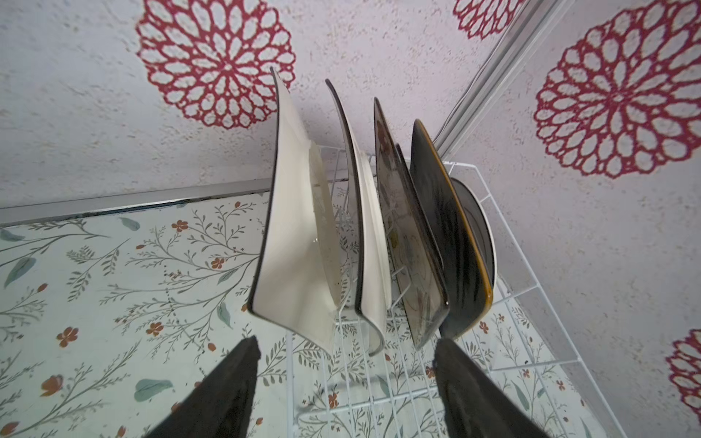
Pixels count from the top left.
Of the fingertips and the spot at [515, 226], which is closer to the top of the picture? the spot at [515, 226]
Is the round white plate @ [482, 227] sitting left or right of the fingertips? right
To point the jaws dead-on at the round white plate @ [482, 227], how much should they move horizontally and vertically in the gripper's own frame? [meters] right: 0.157 and down: 0.053
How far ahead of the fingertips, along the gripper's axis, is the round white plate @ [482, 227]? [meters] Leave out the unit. 0.182
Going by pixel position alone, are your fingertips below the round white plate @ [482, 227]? yes
